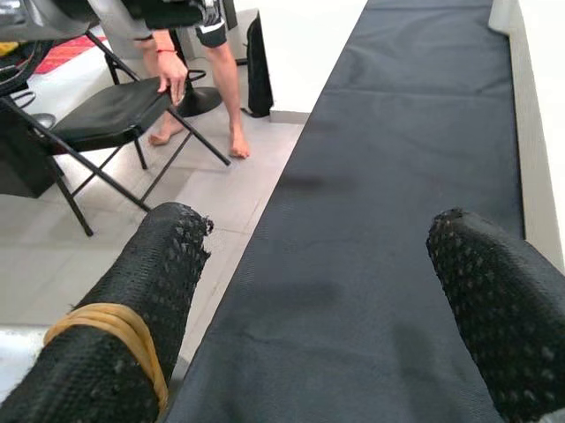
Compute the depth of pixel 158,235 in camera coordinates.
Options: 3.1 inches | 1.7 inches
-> 3.1 inches
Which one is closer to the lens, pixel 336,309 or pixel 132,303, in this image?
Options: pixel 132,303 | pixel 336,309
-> pixel 132,303
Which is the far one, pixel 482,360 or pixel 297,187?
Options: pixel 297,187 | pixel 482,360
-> pixel 297,187
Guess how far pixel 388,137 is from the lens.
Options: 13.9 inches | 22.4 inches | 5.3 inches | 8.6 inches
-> 13.9 inches
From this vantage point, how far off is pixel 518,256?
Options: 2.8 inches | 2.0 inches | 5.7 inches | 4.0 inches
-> 2.8 inches
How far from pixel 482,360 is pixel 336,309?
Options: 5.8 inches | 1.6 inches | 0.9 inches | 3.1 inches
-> 5.8 inches
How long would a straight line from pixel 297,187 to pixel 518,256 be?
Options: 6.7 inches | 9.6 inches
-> 9.6 inches
